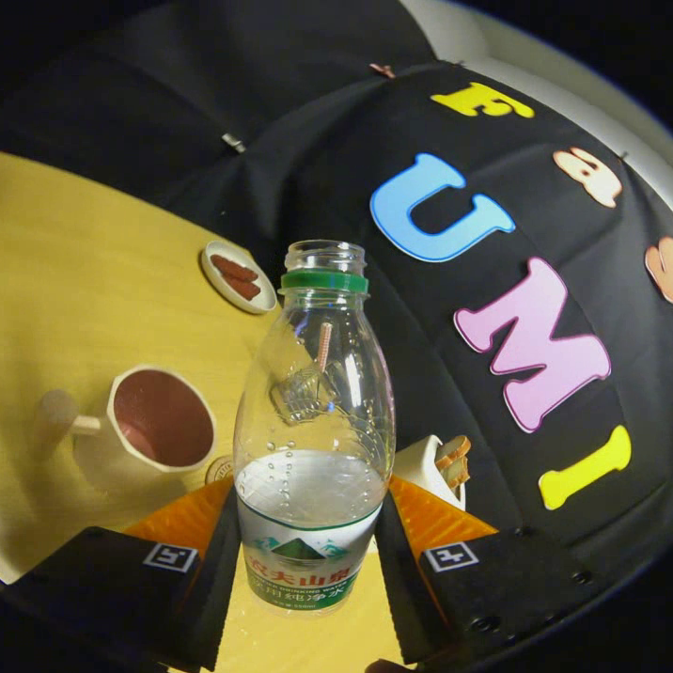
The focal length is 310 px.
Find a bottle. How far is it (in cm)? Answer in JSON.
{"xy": [315, 430], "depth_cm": 9.4}
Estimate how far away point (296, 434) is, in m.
0.095
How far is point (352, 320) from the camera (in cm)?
10.3
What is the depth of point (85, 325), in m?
0.289
